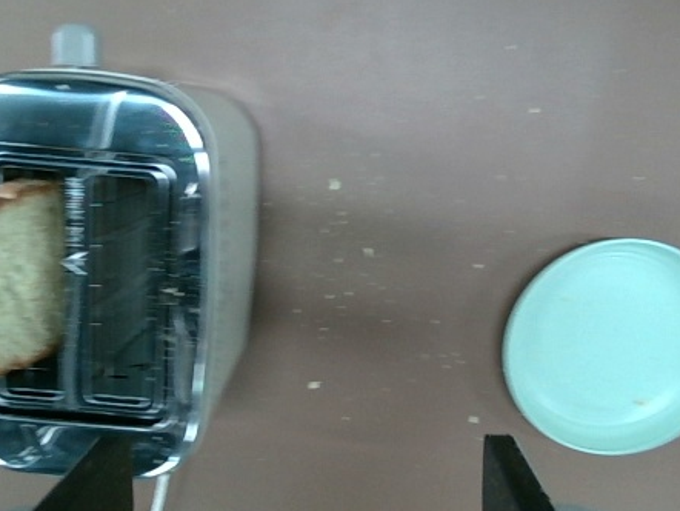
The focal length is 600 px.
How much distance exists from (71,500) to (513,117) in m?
0.46

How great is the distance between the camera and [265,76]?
0.49 metres

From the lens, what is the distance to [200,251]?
13.58 inches

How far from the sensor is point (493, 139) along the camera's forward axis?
0.50m

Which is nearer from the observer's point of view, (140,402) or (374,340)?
(140,402)

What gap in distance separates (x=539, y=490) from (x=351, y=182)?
1.331 ft

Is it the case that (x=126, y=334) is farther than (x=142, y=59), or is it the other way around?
(x=142, y=59)

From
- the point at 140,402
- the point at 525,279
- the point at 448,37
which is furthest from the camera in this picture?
the point at 525,279

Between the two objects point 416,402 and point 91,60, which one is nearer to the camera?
point 91,60

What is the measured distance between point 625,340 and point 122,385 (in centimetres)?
42.4

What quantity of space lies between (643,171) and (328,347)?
12.47 inches

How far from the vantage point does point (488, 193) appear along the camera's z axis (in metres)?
0.51

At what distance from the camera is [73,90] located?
12.66 inches

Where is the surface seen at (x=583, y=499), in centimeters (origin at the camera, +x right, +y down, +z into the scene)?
(23.4, 23.3, 57.8)

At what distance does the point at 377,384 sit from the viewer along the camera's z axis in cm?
55.5

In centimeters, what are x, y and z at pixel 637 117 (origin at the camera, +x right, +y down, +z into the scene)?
(25.4, -11.8, 49.7)

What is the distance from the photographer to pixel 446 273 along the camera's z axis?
1.739 feet

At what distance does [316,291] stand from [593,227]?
250mm

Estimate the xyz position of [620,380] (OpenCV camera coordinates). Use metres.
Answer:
(0.256, 0.114, 0.544)

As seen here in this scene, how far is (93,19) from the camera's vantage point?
48.6 cm

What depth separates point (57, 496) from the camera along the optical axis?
0.12 meters

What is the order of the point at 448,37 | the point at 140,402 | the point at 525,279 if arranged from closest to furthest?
1. the point at 140,402
2. the point at 448,37
3. the point at 525,279

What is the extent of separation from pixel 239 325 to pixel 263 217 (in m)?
0.10
